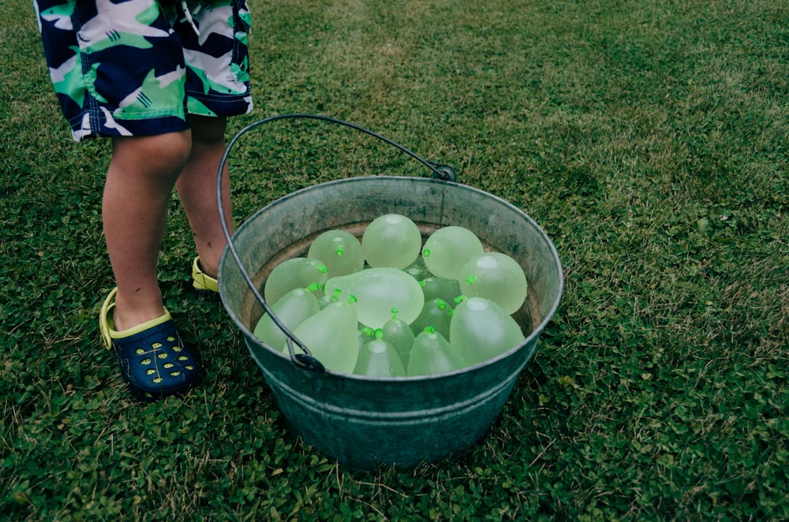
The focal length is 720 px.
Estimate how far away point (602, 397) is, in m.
1.014
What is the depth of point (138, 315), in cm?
100.1
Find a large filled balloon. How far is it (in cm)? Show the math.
Position in the image: (391, 241)
Opposite edges: (362, 247), (421, 235)
Size in pixels = √((421 − 362)² + (247 − 235)²) = 60 px
Actual size ≈ 8.8 cm
Distance from the camera = focal length × actual size / size in pixels = 720 × 8.8 / 60 = 105.6 cm
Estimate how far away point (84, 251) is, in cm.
124.2
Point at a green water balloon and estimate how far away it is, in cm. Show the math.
Position in the image: (380, 294)
Opposite edges: (326, 285), (424, 302)
Size in pixels = √((424 − 326)² + (302 − 285)²) = 99 px
Actual size ≈ 13.0 cm
Distance from the camera = focal length × actual size / size in pixels = 720 × 13.0 / 99 = 94.5 cm
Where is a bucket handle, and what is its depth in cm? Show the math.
Position in the image: (226, 229)
Opposite edges: (266, 312), (344, 123)
Size in pixels = √((344 − 266)² + (312 − 123)²) = 204 px
Actual size ≈ 21.0 cm
Distance from the camera = focal length × actual size / size in pixels = 720 × 21.0 / 204 = 74.1 cm
